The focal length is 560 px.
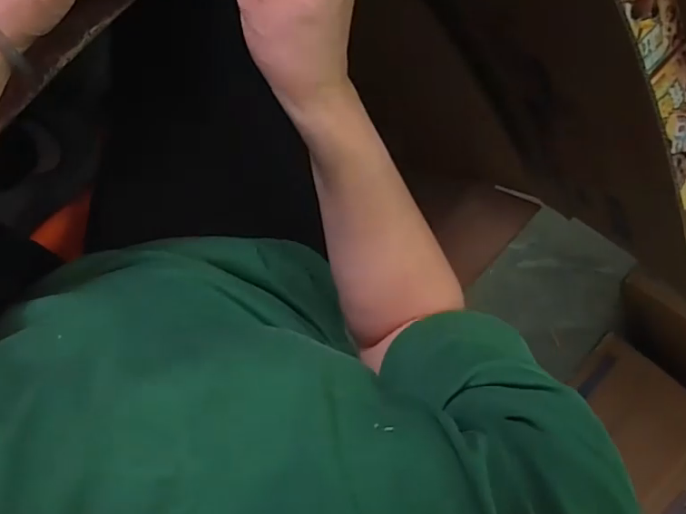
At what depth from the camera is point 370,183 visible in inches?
13.35

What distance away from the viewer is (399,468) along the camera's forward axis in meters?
0.214

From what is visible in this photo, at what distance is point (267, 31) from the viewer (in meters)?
0.280

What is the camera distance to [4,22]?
244 mm

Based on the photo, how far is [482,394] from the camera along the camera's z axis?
0.263 meters

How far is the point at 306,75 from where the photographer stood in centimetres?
29.4

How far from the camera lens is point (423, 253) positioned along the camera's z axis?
1.233 ft

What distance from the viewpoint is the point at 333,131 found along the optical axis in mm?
317
